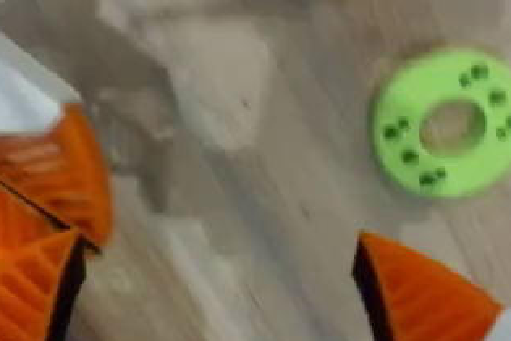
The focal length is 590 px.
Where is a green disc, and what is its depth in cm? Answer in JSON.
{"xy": [451, 76], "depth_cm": 33.4}
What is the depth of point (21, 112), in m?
0.207
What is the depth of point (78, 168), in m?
0.222
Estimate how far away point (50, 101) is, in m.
0.207
